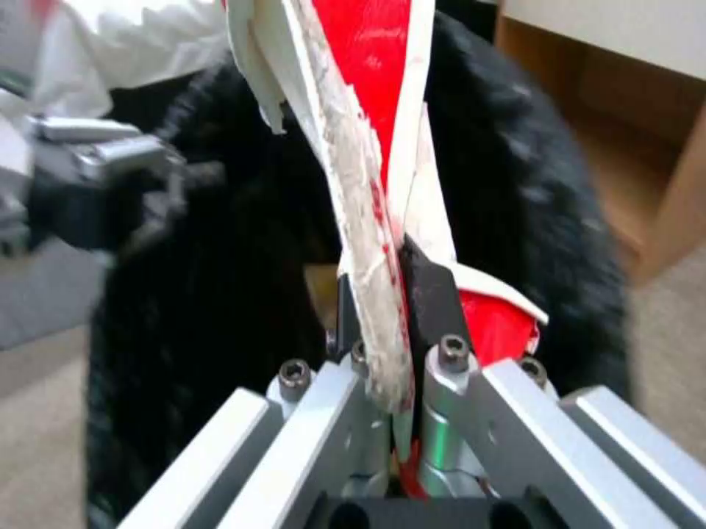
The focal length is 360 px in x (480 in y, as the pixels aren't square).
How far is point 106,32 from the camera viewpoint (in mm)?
487

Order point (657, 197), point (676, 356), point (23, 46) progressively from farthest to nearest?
point (657, 197) → point (676, 356) → point (23, 46)

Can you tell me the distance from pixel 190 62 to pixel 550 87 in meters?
0.797

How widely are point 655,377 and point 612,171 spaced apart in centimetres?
34.4

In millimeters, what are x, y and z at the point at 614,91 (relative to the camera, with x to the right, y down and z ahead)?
(621, -312, 850)

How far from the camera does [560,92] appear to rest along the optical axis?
0.888 metres

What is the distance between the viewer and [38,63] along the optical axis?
1.518 ft

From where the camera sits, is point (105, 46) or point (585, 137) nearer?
point (105, 46)

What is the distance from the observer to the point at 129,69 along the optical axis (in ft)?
1.720

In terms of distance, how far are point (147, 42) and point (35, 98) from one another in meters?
0.151

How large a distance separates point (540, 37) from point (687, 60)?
34.0 cm

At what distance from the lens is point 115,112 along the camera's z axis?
0.550 meters

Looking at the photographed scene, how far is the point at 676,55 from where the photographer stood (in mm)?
500

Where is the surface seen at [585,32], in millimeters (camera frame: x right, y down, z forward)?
(386, -292, 595)

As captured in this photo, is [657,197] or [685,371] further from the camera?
[657,197]

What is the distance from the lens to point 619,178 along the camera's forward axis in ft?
2.370

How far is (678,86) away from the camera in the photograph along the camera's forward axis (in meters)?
0.746

